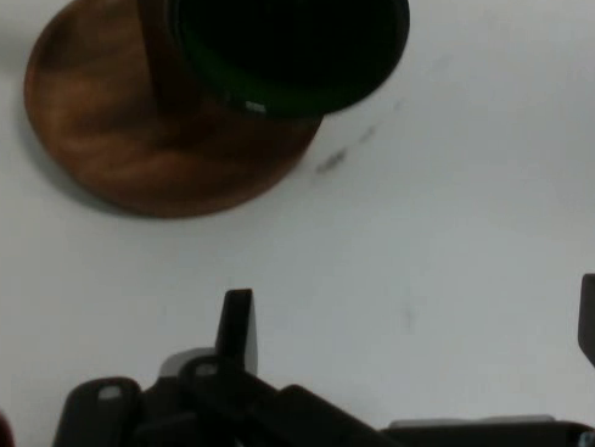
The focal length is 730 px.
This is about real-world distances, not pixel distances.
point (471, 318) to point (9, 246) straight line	20.6 cm
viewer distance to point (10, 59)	37.6 cm
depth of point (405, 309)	32.9 cm
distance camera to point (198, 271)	32.7 cm
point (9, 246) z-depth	32.3 cm
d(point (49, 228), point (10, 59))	10.3 cm
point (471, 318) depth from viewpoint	33.1 cm
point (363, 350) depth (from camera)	31.8 cm
